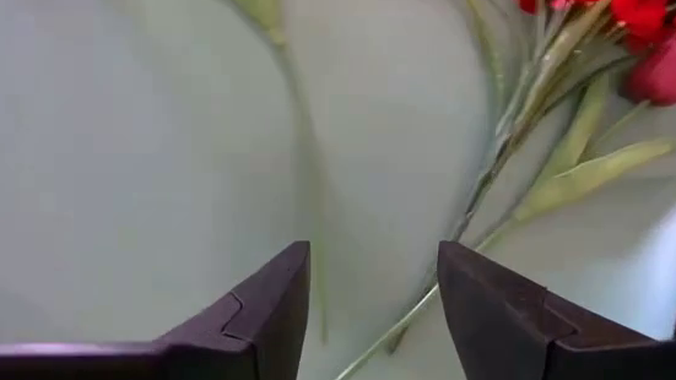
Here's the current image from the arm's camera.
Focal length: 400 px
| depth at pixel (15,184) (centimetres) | 22.8 |
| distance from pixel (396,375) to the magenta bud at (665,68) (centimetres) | 24.2 |
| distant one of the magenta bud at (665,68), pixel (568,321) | magenta bud at (665,68) |
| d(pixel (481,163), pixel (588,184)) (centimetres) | 6.5 |
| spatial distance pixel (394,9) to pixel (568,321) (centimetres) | 23.9 |
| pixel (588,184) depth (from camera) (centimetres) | 23.8 |
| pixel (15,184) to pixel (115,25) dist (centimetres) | 11.0 |
